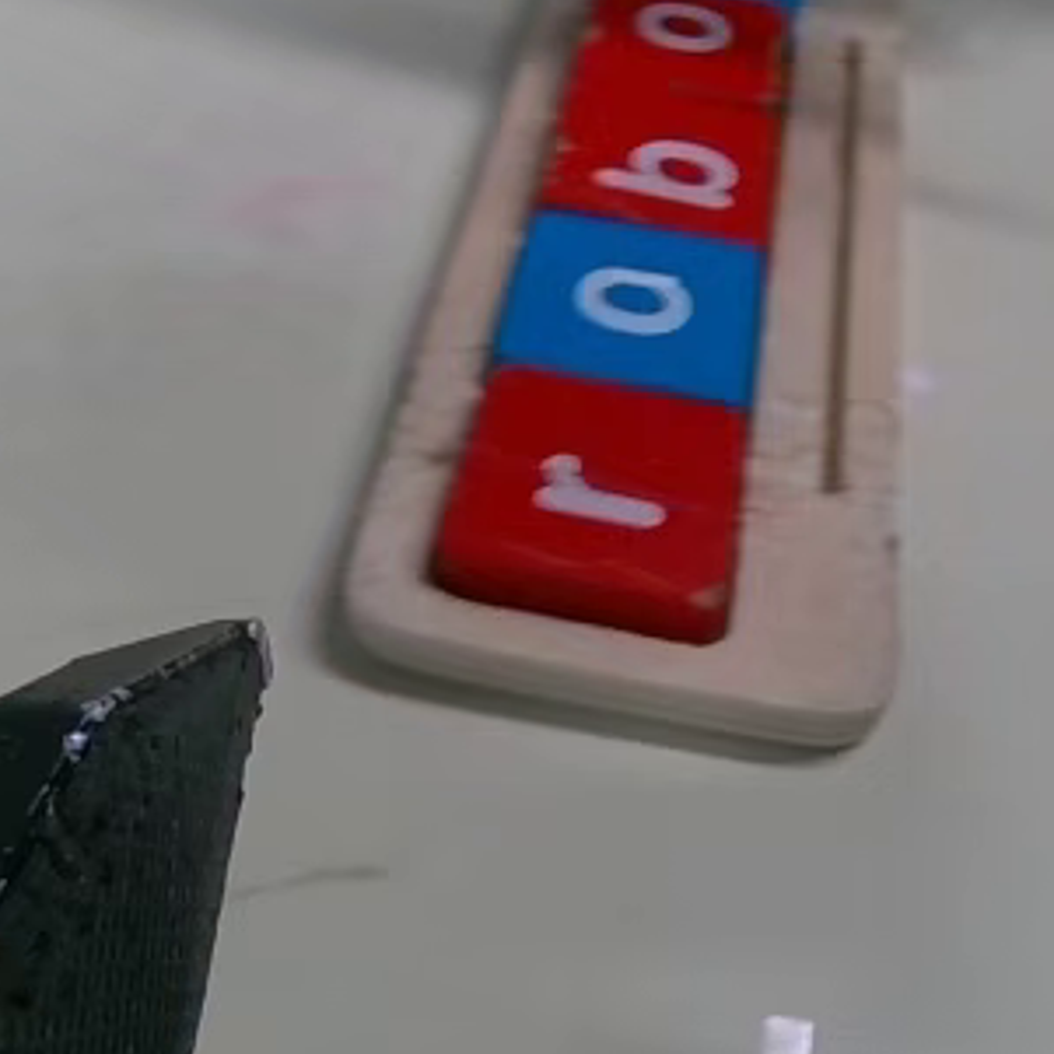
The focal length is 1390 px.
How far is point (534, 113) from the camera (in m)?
0.216
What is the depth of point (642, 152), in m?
0.201
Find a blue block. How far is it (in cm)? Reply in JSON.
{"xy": [607, 302], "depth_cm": 17.9}
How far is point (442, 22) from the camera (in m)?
0.233
